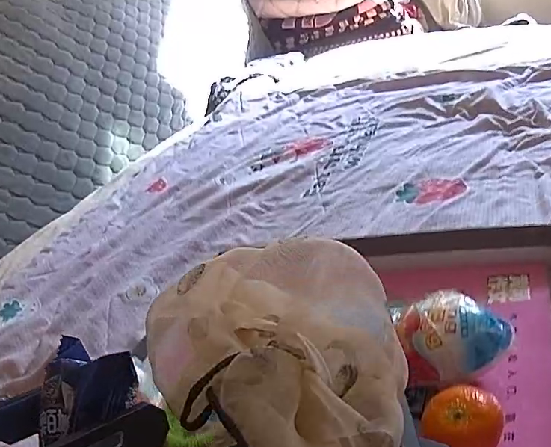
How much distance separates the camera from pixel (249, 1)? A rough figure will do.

186 cm

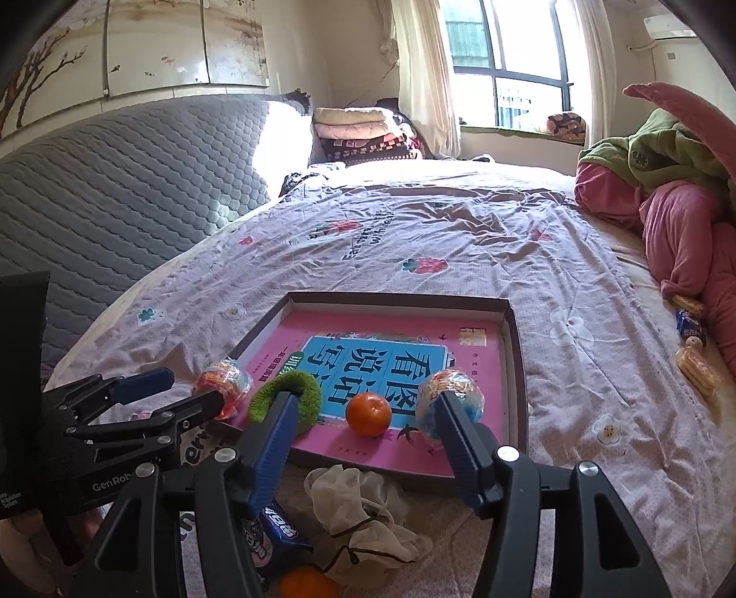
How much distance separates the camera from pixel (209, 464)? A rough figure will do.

7 cm

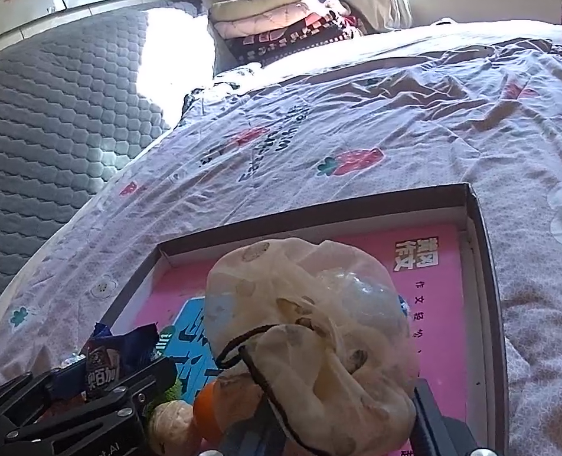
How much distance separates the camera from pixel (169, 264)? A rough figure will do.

38 cm

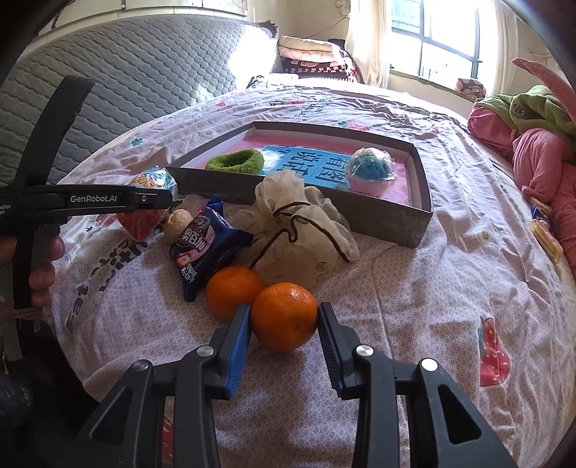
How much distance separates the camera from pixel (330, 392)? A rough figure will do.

11 cm

